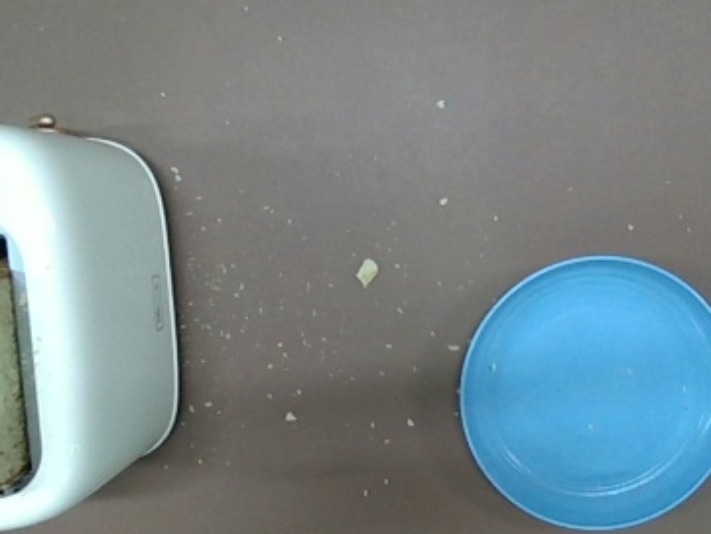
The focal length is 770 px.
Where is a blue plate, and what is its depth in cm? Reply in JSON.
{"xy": [599, 379], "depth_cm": 55.8}
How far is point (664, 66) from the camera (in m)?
0.547
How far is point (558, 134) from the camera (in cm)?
55.0
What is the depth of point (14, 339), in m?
0.398
